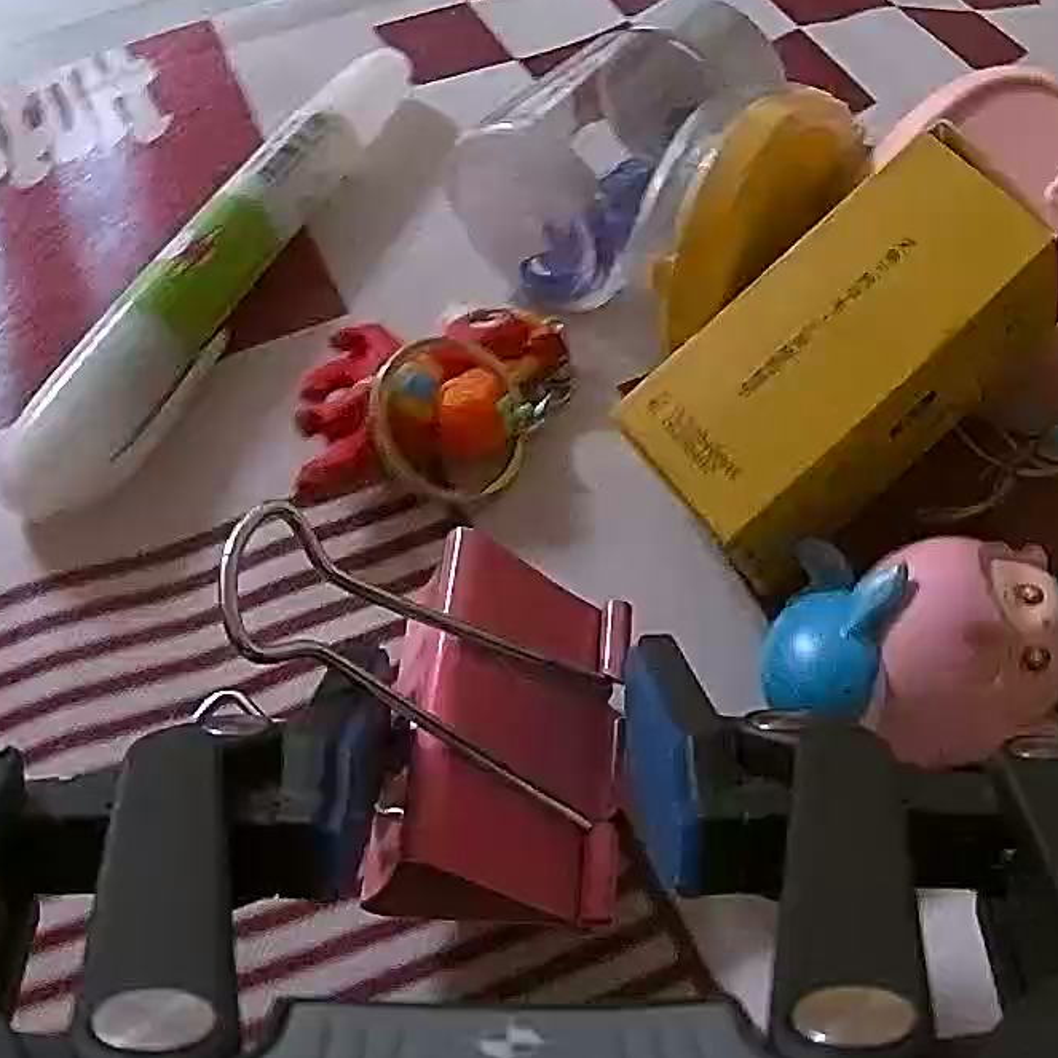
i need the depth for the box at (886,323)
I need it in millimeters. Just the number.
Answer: 169
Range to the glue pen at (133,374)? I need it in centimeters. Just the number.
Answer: 21.0
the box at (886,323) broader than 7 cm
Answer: Nope.
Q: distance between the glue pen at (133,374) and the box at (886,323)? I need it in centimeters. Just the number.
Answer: 13.0
